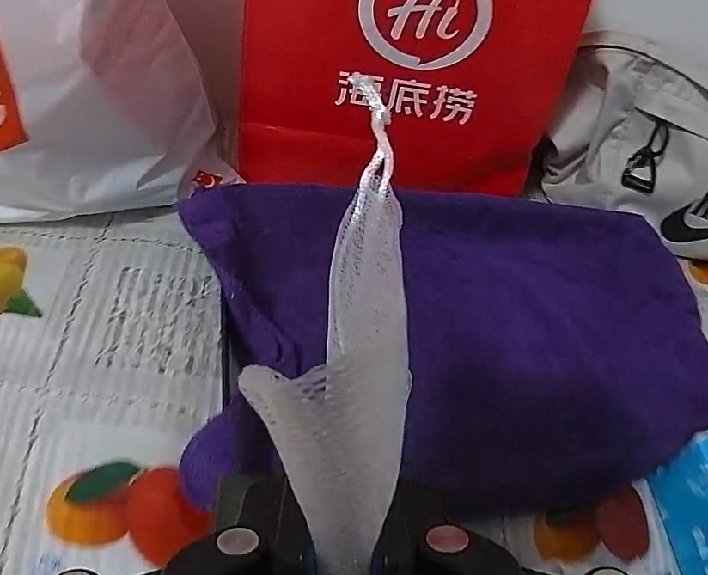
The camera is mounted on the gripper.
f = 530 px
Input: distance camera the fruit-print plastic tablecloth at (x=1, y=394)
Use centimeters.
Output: 23.7 cm
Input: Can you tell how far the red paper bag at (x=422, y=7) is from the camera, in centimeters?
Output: 29.6 cm
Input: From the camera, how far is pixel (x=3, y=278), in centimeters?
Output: 28.6 cm
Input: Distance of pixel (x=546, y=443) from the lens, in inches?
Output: 10.9 in
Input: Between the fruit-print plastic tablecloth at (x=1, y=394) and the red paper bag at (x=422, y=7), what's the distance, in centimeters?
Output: 33.5 cm
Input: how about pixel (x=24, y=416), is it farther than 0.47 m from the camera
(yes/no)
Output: No
